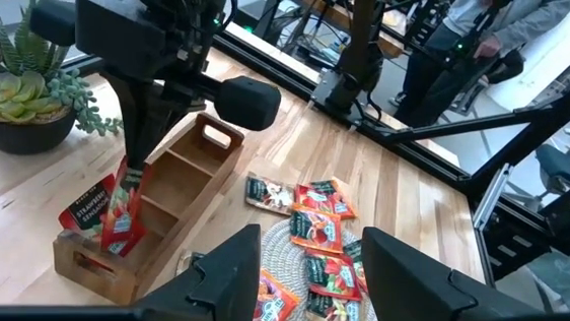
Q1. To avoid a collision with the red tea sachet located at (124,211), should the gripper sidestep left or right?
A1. right

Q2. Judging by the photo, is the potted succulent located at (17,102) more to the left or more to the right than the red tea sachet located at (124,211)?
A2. left

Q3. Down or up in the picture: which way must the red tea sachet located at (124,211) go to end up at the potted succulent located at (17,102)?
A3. up

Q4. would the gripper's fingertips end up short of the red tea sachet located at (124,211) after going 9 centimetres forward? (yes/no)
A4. yes

